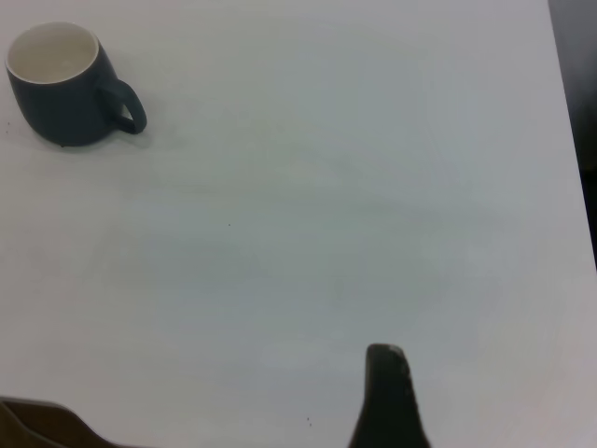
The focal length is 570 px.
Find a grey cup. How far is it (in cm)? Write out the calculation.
Position in the image: (61, 94)
Edge pixels: (26, 120), (110, 63)
Span in pixels = √((110 − 26)² + (120 − 63)²) = 102 px
True span ≈ 9.6 cm
Distance = focal length × true span / span in pixels = 570 × 9.6 / 102 = 53.6 cm
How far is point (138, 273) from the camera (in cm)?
50.2
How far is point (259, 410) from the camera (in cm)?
45.0
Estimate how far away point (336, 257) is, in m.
0.518
